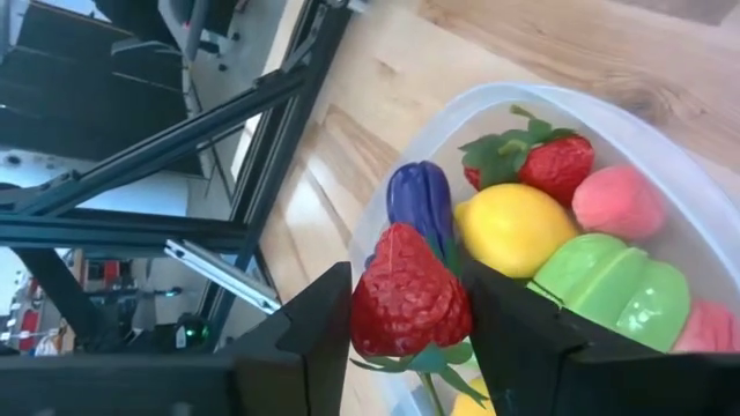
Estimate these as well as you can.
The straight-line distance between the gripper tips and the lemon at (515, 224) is 7.4 centimetres.
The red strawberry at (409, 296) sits 9.3 centimetres from the camera.
